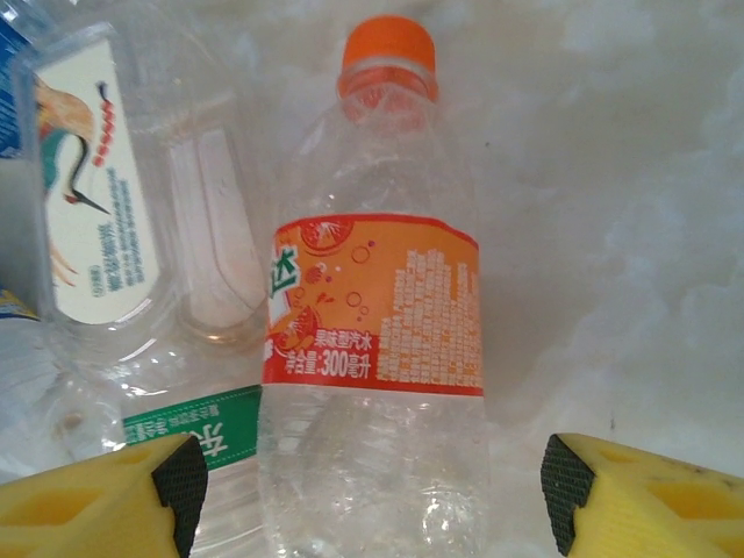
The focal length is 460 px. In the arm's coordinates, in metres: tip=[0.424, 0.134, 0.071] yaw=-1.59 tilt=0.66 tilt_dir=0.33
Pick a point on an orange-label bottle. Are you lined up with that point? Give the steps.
Orange-label bottle: pixel (373, 293)
Spot straight below the gripper: (389, 445)
Gap right in the image: about -0.003 m
Gap up in the image: about 0.035 m
Image right, in the arm's axes = (cos(yaw), sin(yaw)) = (cos(-1.59), sin(-1.59)) = (-0.019, -1.000)
Image up, in the arm's axes = (-sin(yaw), cos(yaw)) = (1.000, -0.019)
Move = gap right * image right + gap up * image up = -0.003 * (-0.019, -1.000) + 0.035 * (1.000, -0.019) = (0.035, 0.002) m
Target = tip + move = (0.424, 0.134) + (0.035, 0.002) = (0.459, 0.136) m
Distance to move = sqrt(0.035^2 + 0.002^2) = 0.035 m
Lined up (within 0.02 m)? 0.035 >= 0.02, so no
